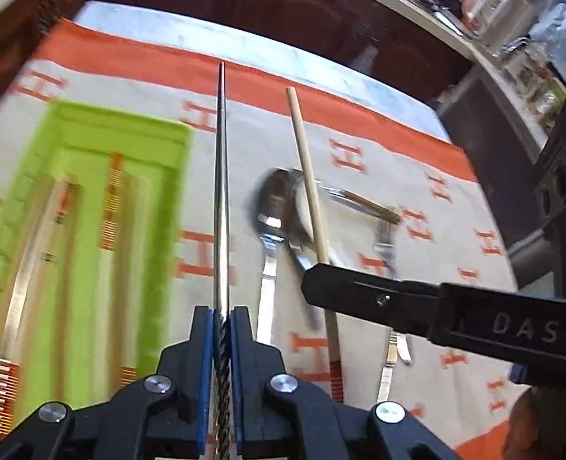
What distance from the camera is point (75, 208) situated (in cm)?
22.0

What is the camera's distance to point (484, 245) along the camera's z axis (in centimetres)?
45.6

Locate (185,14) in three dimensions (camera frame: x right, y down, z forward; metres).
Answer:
(-0.235, -0.573, 0.758)

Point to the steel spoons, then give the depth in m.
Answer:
[275,212], 0.285 m

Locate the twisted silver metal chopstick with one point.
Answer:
(221, 229)

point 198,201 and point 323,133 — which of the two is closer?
point 198,201

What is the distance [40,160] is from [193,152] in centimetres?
13.7

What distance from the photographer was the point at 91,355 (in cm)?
17.9

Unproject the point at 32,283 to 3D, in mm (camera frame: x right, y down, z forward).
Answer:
(-159, 36, 177)

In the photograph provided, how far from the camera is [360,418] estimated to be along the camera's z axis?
7.3cm

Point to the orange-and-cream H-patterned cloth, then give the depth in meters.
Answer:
[444, 184], 0.486 meters

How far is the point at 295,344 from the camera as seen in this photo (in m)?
0.251

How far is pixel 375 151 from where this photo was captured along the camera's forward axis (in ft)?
1.425

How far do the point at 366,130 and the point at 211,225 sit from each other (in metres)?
0.281

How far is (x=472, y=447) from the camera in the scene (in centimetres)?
27.4

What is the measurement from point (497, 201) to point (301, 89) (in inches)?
27.57

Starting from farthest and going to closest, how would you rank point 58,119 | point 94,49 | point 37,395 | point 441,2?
1. point 441,2
2. point 94,49
3. point 58,119
4. point 37,395

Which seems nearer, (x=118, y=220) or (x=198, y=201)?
(x=118, y=220)

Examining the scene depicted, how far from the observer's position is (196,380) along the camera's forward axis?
8.1cm

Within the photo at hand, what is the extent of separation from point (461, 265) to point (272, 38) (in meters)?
0.774
